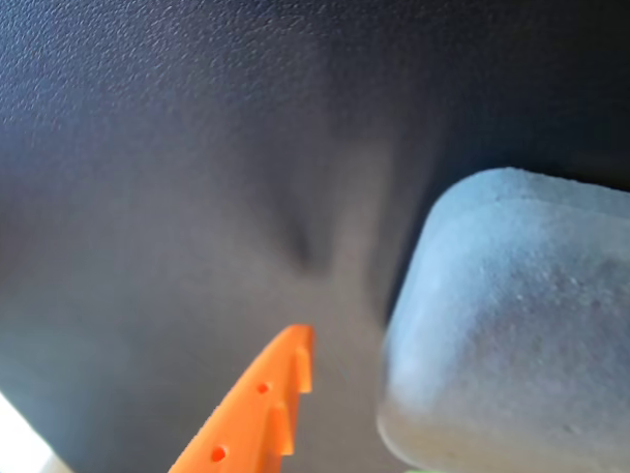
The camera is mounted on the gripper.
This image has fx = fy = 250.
Input: Check: the point at <270, 254> nearer than 8 centimeters to camera?
Output: No.
Input: Check: the point at <459, 86> nearer than 20 centimeters to camera?
Output: Yes.
Input: Check: the point at <294, 121> nearer than 20 centimeters to camera?
Output: Yes.
Input: Check: the point at <358, 344> nearer than 30 centimeters to camera?
Output: Yes.
Input: Check: the point at <340, 468> nearer than 10 centimeters to camera?
Output: No.
Input: Check: the point at <401, 170> nearer than 20 centimeters to camera?
Output: Yes.
